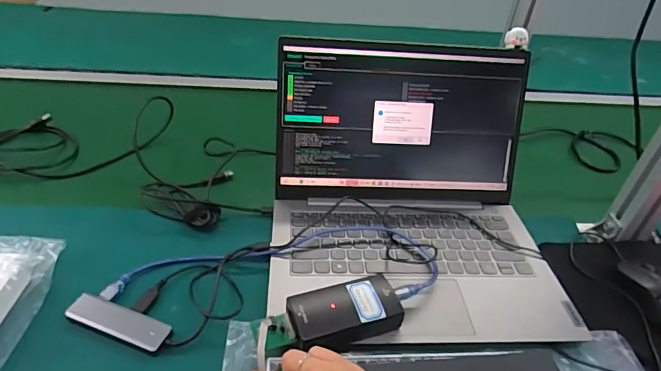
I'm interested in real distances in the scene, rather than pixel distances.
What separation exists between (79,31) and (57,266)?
3.526 ft

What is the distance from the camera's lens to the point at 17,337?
41.5 centimetres

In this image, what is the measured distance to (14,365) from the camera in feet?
1.279

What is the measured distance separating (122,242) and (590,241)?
1.920ft

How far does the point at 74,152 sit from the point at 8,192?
114 mm

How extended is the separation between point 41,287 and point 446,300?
42.3 centimetres

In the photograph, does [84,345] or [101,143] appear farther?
[101,143]

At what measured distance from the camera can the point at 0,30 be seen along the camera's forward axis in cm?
119.3

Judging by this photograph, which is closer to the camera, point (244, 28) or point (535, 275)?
point (535, 275)

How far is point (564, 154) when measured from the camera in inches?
31.85

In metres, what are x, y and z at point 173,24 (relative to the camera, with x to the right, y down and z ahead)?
(-0.520, -0.531, 1.464)

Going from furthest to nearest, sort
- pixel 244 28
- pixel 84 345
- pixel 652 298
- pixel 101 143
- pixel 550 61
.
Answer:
pixel 244 28, pixel 550 61, pixel 101 143, pixel 652 298, pixel 84 345

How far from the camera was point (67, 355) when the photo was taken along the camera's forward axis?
39.4cm

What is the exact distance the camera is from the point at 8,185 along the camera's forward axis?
59.7cm

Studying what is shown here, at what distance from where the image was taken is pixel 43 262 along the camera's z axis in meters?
0.467

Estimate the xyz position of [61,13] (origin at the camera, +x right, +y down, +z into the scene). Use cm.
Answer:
(-75.4, -48.3, 124.1)

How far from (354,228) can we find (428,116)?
0.581ft

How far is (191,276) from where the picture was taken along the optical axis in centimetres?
47.7

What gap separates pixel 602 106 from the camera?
2.653 ft

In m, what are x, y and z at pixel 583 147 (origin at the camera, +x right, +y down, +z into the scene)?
(0.458, -0.069, 0.802)

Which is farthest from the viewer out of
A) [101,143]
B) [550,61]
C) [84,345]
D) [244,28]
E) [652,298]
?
[244,28]

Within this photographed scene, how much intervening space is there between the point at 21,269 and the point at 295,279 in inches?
10.71
